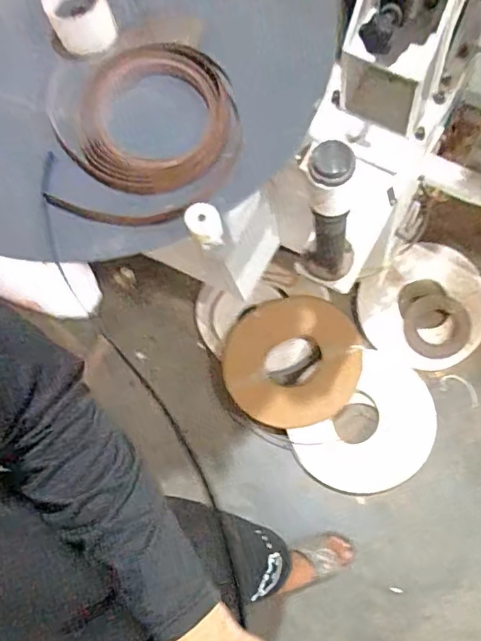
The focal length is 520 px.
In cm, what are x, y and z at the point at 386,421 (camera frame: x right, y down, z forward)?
(43.4, 30.3, 145.9)

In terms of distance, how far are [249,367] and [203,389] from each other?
0.158 m

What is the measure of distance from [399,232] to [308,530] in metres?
0.859

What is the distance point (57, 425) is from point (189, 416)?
117.7 centimetres

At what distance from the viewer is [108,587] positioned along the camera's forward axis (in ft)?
1.382

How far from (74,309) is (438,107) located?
3.799ft

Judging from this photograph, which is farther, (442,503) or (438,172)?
(442,503)

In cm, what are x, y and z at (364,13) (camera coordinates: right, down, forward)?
(22.0, -50.5, 98.4)

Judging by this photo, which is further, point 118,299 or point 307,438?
point 118,299

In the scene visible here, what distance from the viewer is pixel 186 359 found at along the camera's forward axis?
1.669 meters

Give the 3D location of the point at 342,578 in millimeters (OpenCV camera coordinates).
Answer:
(294, 757, 1370)

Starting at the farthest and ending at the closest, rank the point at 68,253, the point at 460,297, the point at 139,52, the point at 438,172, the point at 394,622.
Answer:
1. the point at 460,297
2. the point at 394,622
3. the point at 438,172
4. the point at 139,52
5. the point at 68,253

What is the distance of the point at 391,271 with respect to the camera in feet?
5.242

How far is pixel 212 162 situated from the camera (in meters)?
0.780

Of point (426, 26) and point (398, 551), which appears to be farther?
point (398, 551)

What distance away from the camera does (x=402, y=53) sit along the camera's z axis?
101.4 cm

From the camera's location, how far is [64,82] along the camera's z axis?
0.878 m

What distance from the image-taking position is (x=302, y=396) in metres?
1.525

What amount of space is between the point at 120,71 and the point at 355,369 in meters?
0.968

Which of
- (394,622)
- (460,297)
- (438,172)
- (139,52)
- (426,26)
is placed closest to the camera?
(139,52)

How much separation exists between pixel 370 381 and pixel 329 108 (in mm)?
727

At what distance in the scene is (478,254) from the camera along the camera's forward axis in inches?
62.63

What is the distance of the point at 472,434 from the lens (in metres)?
1.422
